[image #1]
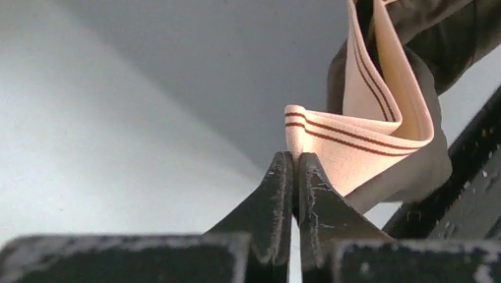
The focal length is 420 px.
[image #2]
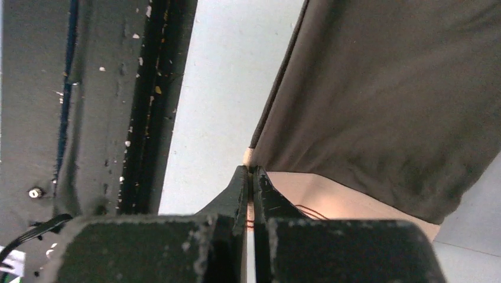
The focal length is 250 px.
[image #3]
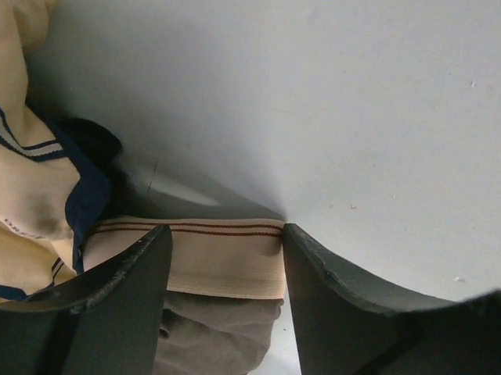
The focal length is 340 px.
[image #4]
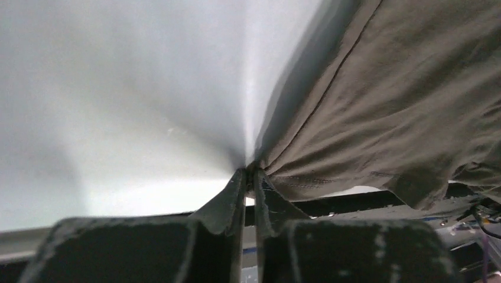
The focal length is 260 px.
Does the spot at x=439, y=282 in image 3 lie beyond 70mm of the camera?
yes
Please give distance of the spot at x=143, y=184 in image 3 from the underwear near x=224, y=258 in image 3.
around 59mm
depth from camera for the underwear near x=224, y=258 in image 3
around 148mm
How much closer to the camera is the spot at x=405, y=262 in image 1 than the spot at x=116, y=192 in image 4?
104mm
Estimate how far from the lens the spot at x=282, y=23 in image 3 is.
around 107mm
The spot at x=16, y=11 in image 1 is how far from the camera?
around 307mm
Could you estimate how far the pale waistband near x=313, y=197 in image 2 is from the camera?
around 188mm
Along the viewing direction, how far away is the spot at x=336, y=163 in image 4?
around 168mm
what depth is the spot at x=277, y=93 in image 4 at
around 109mm
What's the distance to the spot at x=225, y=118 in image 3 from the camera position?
around 134mm
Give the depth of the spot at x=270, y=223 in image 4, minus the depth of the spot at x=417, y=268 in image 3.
-76mm
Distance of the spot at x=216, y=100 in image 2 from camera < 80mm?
no
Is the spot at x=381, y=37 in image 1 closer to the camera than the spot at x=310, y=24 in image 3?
no
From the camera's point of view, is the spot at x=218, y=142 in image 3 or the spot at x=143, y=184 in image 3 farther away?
the spot at x=143, y=184 in image 3
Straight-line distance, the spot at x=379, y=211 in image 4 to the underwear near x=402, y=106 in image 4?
around 164mm
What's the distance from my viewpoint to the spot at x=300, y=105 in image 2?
around 169mm
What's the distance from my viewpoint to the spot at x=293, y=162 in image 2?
around 180mm
